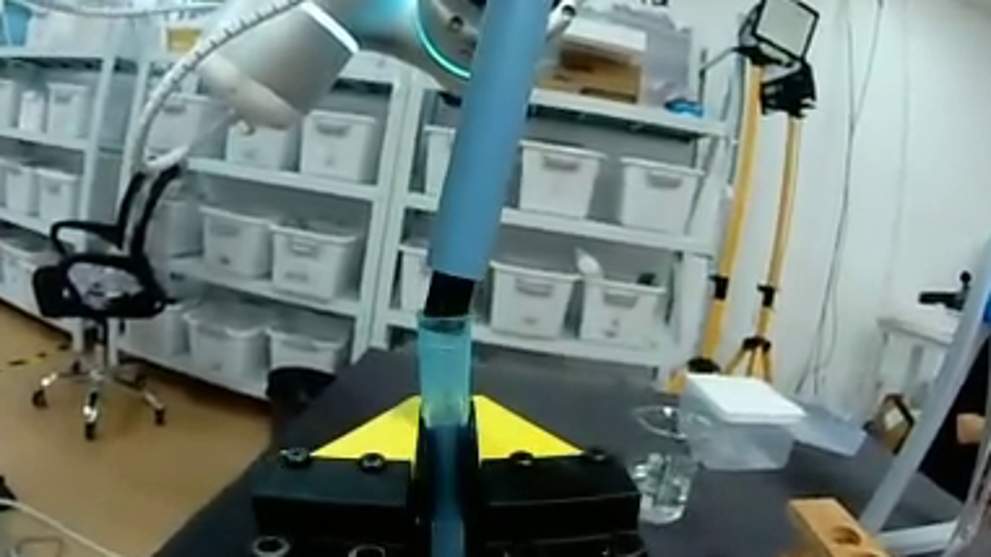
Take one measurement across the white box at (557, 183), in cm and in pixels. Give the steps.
Physical span: about 22.0 cm
Opposite edges: (554, 211), (562, 147)
Apparent span = sqrt((562 - 554)^2 + (211 - 147)^2) = 64 px
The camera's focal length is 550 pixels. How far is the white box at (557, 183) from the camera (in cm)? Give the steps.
Depth = focal length * physical span / apparent span = 550 * 22.0 / 64 = 189.1 cm
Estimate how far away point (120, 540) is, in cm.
100.7
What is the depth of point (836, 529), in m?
0.200
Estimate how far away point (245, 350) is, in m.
1.921
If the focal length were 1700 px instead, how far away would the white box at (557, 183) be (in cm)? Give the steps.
Depth = focal length * physical span / apparent span = 1700 * 22.0 / 64 = 584.4 cm
